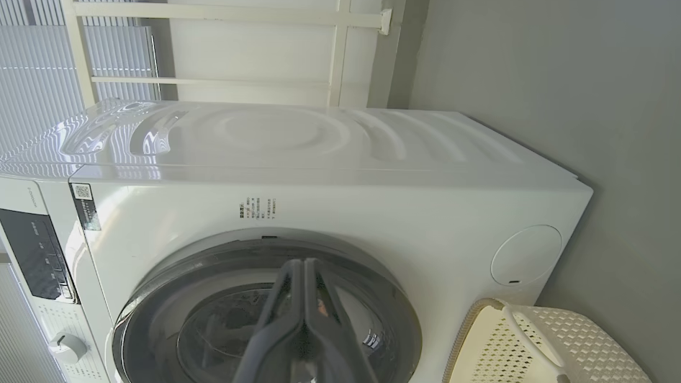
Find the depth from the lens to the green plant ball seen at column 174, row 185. not found
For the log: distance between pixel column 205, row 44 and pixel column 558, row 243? 38.6in
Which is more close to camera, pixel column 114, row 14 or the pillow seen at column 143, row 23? no pillow in this image
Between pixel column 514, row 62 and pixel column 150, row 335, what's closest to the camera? pixel column 150, row 335
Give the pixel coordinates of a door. column 393, row 301
